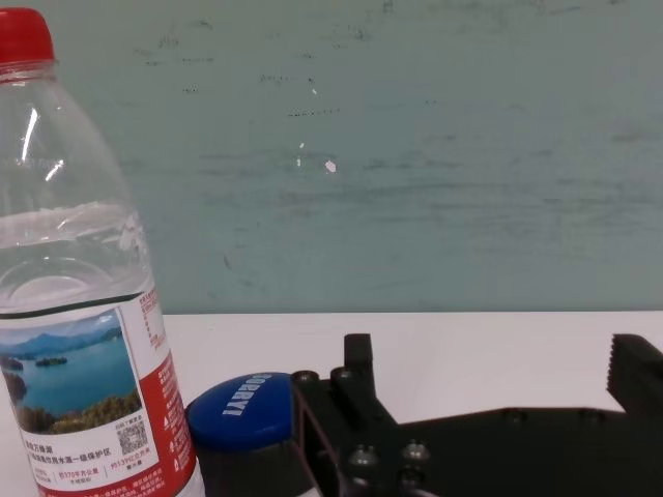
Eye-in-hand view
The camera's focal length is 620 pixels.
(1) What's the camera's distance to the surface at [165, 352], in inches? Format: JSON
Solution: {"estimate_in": 9.9}
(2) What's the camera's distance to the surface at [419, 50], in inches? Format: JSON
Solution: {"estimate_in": 17.6}
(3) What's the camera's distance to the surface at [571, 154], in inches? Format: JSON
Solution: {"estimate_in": 17.5}
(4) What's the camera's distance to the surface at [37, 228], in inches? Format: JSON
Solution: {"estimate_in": 8.5}
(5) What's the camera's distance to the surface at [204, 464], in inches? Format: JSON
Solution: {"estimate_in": 11.8}
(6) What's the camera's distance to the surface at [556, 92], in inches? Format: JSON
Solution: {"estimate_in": 17.0}
